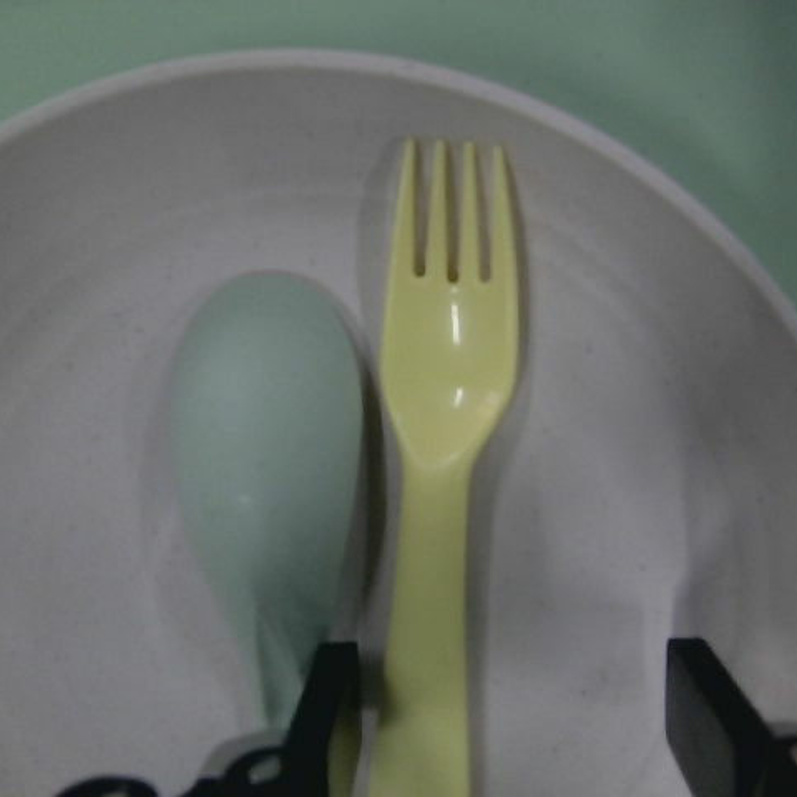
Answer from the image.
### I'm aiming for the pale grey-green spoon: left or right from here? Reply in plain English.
Should be left.

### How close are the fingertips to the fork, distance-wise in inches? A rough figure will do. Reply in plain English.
2 inches in a straight line.

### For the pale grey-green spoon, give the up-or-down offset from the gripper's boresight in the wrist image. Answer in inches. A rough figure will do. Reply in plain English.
2 inches up in the tool frame.

